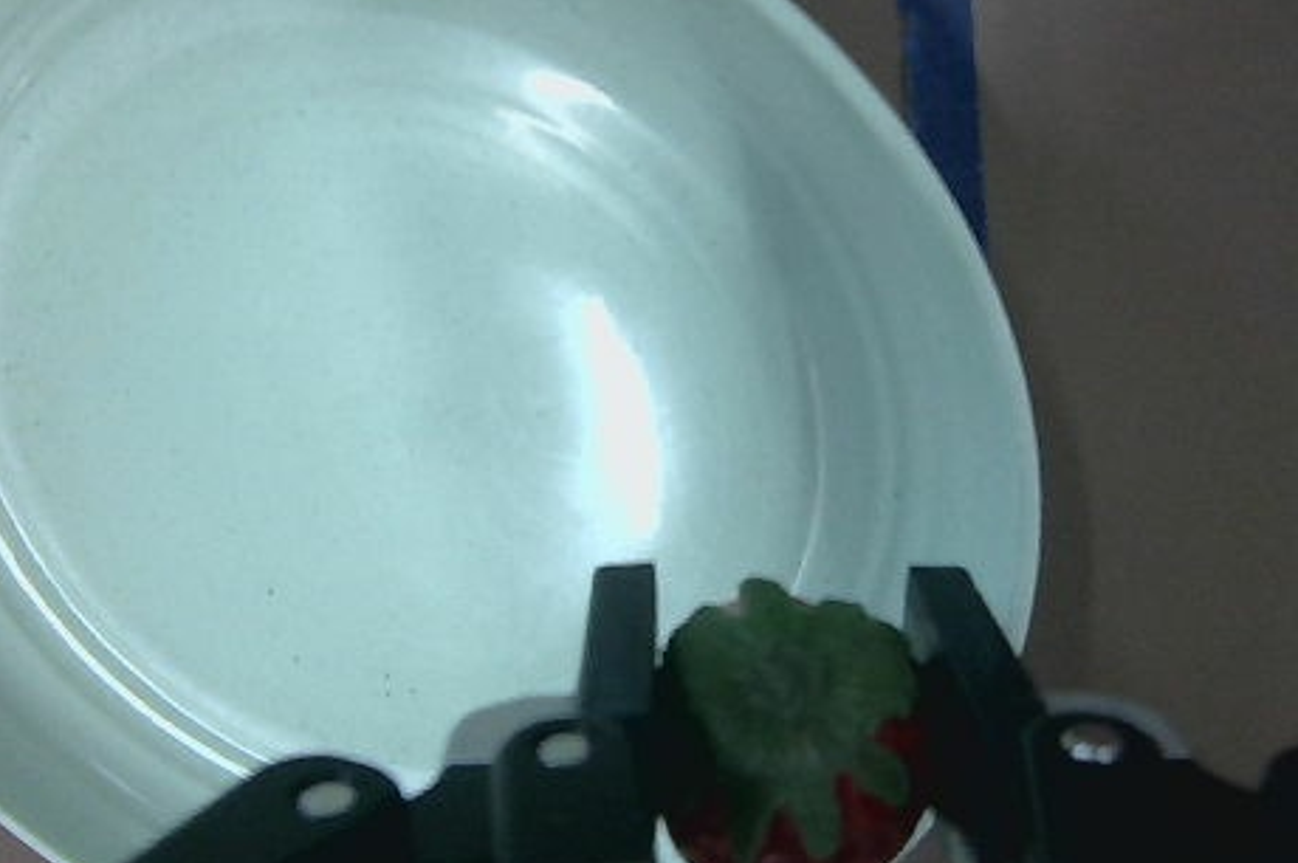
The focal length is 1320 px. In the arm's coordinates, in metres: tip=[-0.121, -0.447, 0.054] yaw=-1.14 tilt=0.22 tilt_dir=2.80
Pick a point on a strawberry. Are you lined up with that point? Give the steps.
Strawberry: at (791, 774)
Where the gripper would land: (789, 650)
Offset right in the image: about 0.003 m
Offset up in the image: about 0.004 m
Image right, in the arm's axes = (cos(yaw), sin(yaw)) = (cos(-1.14), sin(-1.14)) = (0.418, -0.909)
Image up, in the arm's axes = (-sin(yaw), cos(yaw)) = (0.909, 0.418)
Move = offset right * image right + offset up * image up = 0.003 * (0.418, -0.909) + 0.004 * (0.909, 0.418) = (0.005, -0.001) m
New position = tip + move = (-0.121, -0.447) + (0.005, -0.001) = (-0.116, -0.448) m
Distance to move = sqrt(0.005^2 + (-0.001)^2) = 0.005 m
Lined up (within 0.02 m)? 0.005 < 0.02, so yes
